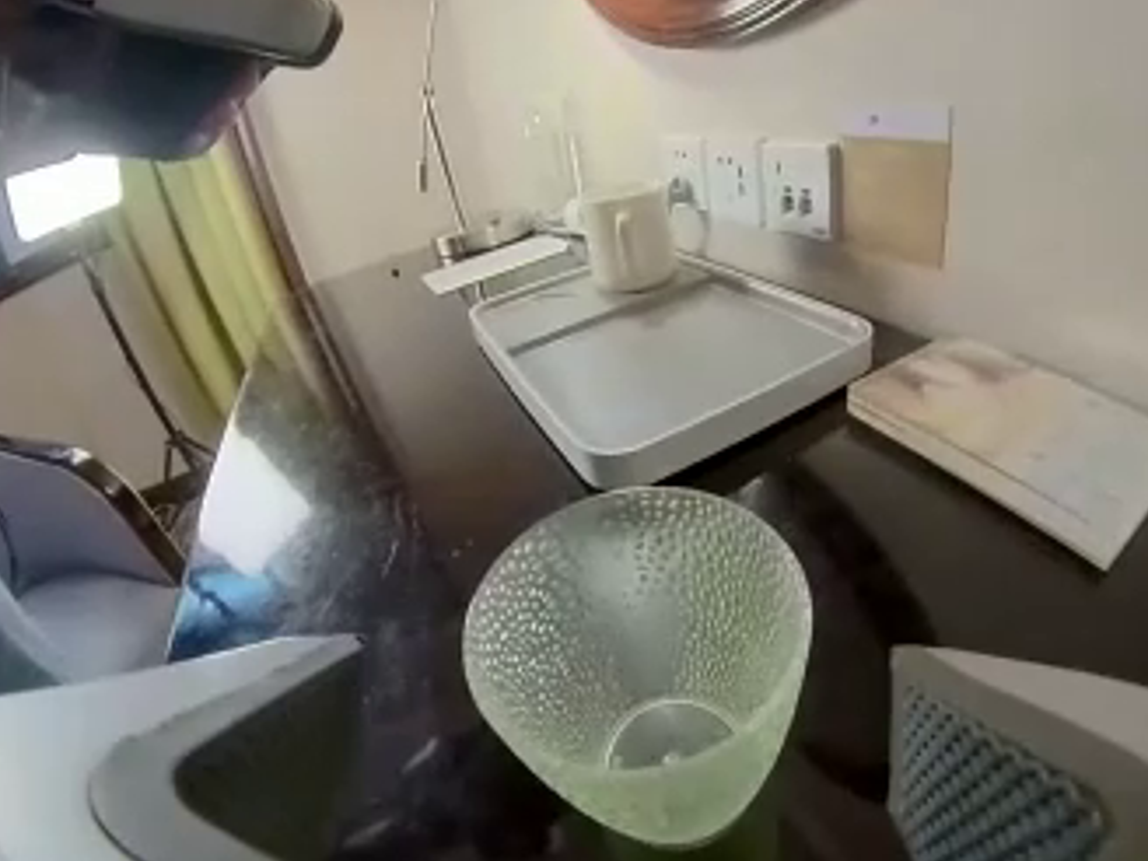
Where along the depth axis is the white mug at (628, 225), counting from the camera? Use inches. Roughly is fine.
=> 18in
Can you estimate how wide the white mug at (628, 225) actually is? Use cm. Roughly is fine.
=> 8cm
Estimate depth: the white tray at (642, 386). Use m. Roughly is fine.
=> 0.37m
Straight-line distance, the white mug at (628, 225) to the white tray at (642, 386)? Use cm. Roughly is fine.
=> 18cm
